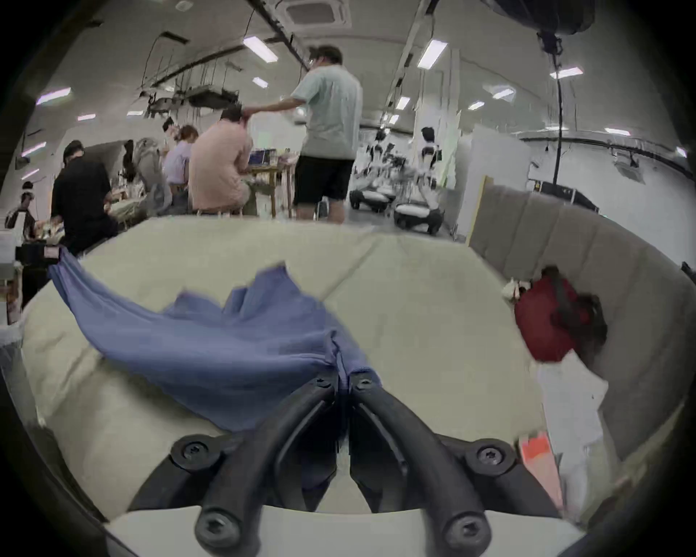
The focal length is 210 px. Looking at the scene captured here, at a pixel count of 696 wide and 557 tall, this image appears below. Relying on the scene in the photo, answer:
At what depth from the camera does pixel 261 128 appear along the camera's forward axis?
5.095 m

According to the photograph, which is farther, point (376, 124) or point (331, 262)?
point (376, 124)

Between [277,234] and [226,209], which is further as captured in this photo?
[226,209]

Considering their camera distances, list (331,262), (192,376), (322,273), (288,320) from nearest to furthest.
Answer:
(192,376), (288,320), (322,273), (331,262)

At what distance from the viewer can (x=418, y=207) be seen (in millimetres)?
2670

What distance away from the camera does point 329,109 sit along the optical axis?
1.018 metres

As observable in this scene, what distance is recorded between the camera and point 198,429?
15.6 cm

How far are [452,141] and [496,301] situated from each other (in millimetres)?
3395

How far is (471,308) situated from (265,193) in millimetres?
1782

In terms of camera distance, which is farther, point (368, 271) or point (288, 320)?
point (368, 271)

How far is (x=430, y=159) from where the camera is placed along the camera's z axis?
226.8cm

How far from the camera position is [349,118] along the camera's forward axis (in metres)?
1.110

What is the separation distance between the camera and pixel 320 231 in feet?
2.798

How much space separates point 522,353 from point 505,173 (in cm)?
305.1

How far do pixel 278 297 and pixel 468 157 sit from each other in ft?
10.495

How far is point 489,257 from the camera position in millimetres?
739

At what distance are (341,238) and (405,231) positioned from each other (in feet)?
7.221

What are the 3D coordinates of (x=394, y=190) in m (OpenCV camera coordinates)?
(0.936, -1.771, 3.857)

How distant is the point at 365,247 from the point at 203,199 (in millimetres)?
1239

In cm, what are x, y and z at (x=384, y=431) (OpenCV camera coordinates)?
(1.3, 5.4, 6.0)

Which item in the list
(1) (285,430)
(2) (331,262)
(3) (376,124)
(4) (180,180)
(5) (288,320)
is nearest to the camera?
(1) (285,430)

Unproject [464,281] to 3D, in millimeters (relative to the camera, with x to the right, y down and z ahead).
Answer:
(365, 9, 585)

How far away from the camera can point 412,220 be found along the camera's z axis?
265.6 cm
